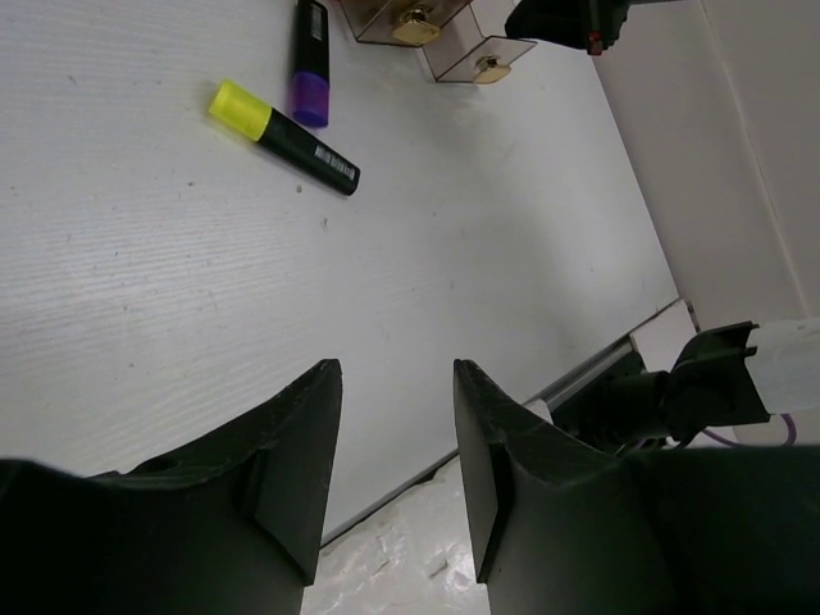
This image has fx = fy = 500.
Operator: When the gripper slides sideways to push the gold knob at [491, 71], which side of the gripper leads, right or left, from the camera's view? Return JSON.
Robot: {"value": "right"}
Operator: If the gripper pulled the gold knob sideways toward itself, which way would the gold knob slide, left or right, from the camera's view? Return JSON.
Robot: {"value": "left"}
